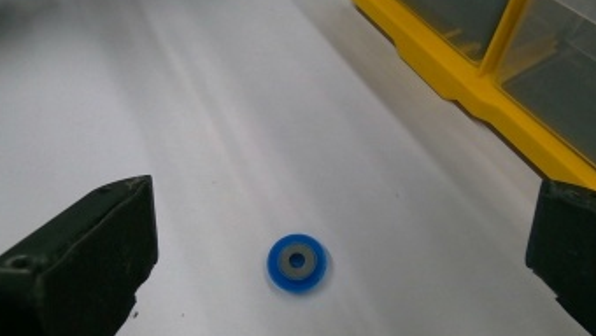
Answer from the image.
What's the camera's distance to the surface at (x=204, y=303), in cm? Round it. Format: JSON
Answer:
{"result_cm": 19}
What's the camera's distance to the surface at (x=335, y=107), in cm? Round it. Format: JSON
Answer:
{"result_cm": 25}
What's the camera's distance to the surface at (x=388, y=203), in cm? Round it. Format: JSON
Answer:
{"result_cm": 21}
